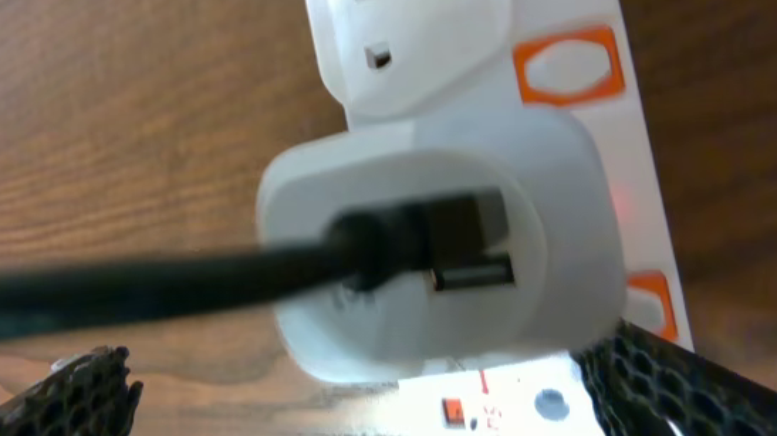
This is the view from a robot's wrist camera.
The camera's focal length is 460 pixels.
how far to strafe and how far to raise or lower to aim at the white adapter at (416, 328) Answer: right by 1.4 cm; up by 1.8 cm
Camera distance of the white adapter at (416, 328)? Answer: approx. 8.1 cm
